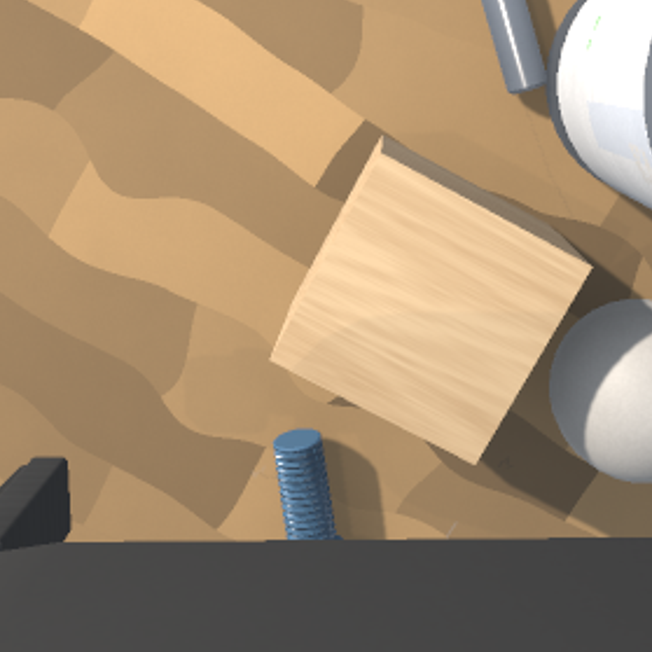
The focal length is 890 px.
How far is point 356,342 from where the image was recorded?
0.17 meters

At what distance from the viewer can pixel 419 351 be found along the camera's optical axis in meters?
0.17

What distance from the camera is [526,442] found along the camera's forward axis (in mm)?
221

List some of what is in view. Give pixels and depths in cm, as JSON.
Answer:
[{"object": "cube", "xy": [428, 302], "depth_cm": 16.6}, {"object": "ball", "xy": [641, 389], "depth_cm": 17.6}, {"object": "bolt", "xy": [304, 484], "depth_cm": 21.3}]

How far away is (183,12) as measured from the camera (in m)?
0.20

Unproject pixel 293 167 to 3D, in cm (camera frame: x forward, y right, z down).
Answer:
(20.5, -0.8, -3.7)

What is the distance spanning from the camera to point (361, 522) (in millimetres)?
230

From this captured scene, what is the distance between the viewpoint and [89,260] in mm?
215

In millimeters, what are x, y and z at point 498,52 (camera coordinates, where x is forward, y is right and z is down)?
(189, 38, -60)

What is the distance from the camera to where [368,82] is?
0.652 feet

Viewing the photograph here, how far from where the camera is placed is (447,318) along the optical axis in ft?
0.55
